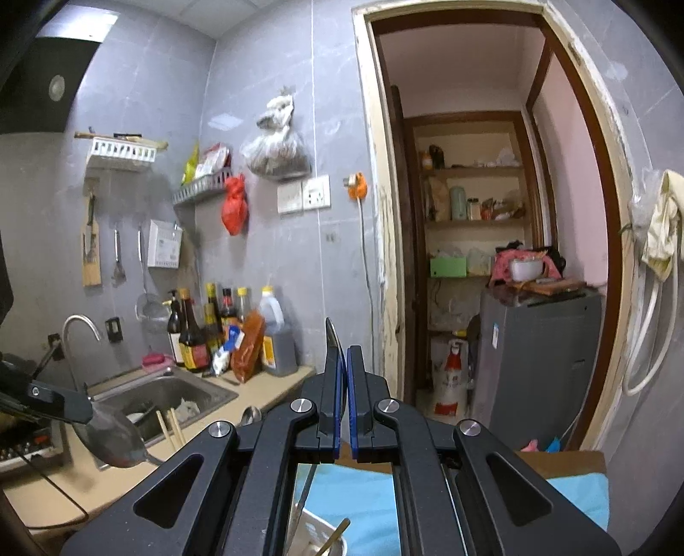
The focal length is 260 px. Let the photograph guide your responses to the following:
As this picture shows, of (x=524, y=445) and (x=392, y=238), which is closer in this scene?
(x=392, y=238)

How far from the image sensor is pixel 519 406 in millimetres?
819

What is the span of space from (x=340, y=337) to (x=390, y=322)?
148 millimetres

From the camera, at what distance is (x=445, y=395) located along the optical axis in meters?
1.470

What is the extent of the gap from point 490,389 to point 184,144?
1676 millimetres

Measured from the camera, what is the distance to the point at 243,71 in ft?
2.487

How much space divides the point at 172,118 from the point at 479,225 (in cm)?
196.1

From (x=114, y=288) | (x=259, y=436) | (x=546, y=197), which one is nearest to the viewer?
(x=259, y=436)

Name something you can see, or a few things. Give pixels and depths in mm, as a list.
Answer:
- grey fridge (539,359): 778 mm

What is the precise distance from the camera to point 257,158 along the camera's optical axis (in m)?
0.645

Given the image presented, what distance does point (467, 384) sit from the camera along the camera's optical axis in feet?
4.704

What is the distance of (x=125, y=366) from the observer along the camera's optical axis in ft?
2.105

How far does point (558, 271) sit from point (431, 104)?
4.855 ft

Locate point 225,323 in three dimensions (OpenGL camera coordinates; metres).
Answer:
(-0.383, -0.131, -0.819)

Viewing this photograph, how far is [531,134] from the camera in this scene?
1.238m

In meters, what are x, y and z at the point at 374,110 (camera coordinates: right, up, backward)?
(0.095, 0.474, -0.597)

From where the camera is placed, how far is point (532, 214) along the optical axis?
1.386 metres
